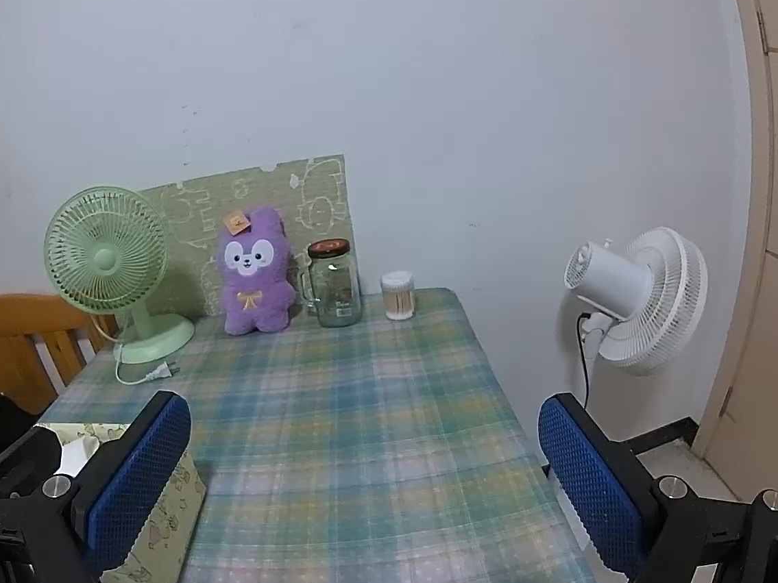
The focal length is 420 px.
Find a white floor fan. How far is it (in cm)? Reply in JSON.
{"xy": [646, 294], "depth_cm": 63.0}
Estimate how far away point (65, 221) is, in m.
0.535
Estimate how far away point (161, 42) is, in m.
0.641
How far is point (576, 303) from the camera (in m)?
0.861
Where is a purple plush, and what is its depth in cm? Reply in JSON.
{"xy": [258, 296], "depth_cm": 71.2}
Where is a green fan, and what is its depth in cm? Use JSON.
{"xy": [105, 244], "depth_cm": 56.7}
